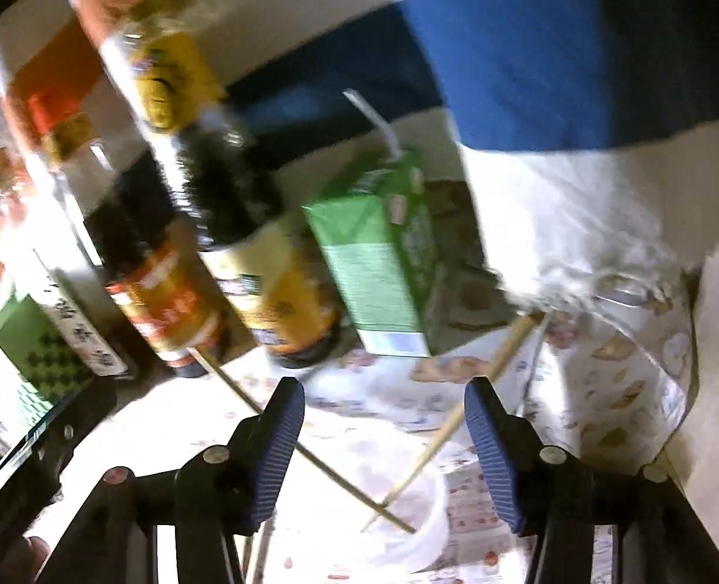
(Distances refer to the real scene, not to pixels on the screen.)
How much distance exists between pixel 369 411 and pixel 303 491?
0.158 metres

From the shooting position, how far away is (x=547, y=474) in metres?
0.068

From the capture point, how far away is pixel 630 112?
2.54 inches

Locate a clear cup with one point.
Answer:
[421, 519]

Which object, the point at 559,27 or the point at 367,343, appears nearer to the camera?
the point at 559,27

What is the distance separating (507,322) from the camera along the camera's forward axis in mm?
209

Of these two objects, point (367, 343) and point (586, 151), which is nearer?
point (586, 151)

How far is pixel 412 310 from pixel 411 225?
0.045 meters

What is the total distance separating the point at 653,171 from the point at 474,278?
175 mm

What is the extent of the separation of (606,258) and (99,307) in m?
0.367

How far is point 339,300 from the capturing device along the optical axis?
25.0 centimetres

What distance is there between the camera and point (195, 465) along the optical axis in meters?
0.073

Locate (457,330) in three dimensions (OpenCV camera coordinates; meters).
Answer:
(0.062, 0.025, 0.222)

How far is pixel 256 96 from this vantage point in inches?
7.30

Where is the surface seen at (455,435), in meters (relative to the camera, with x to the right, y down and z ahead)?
(0.073, 0.112, 0.257)

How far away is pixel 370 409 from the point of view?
0.235 meters

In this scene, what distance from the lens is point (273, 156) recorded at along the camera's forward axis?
217mm

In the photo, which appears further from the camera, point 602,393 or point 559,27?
point 602,393
